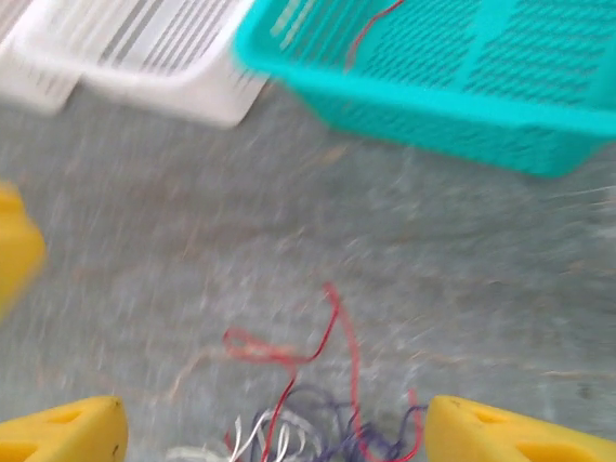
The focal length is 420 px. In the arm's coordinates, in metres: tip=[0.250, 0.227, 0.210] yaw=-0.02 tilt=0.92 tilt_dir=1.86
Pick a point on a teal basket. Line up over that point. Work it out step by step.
Teal basket: pixel (503, 83)
Where the gripper would land: (392, 430)
Offset right in the image ≈ 0.111 m
Offset up in the image ≈ 0.244 m
Image right, in the arm's axes = (cos(yaw), sin(yaw)) = (cos(-0.02), sin(-0.02)) = (1.000, -0.020)
Image up, in the arm's axes = (-sin(yaw), cos(yaw)) = (0.020, 1.000)
Move = offset right · image right + offset up · image up = 0.111 · (1.000, -0.020) + 0.244 · (0.020, 1.000) = (0.116, 0.242) m
Goal = tip + move = (0.250, 0.227) + (0.116, 0.242) = (0.366, 0.469) m
Length of the move = √(0.116² + 0.242²) = 0.268 m
Lined up to begin with (within 0.02 m)? 0.268 ≥ 0.02, so no
